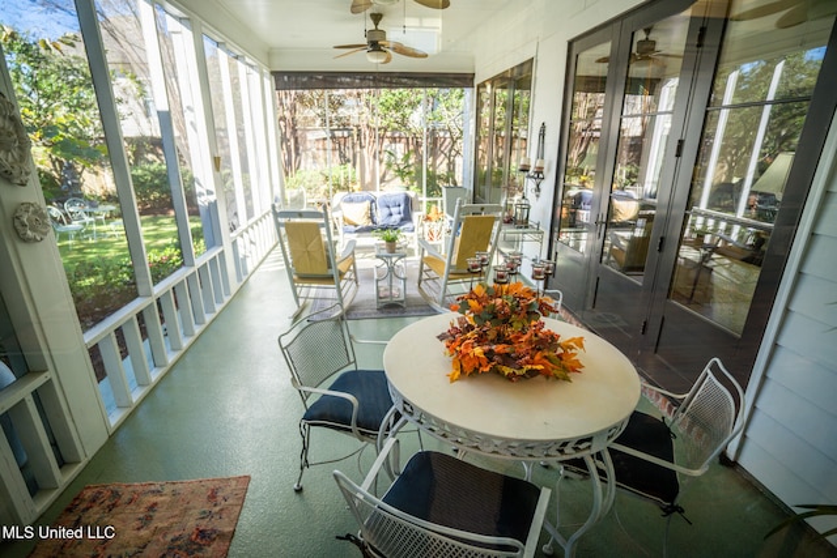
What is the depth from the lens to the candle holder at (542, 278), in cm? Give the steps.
Edge pixels: (547, 259), (540, 295)
Real size parallel to the image plane ≈ 15.6 cm
Size in pixels = sqrt((547 - 540)^2 + (295 - 259)^2) = 37 px
Focal length ≈ 390 px
Depth = focal length * real size / size in pixels = 390 * 15.6 / 37 = 164.4 cm
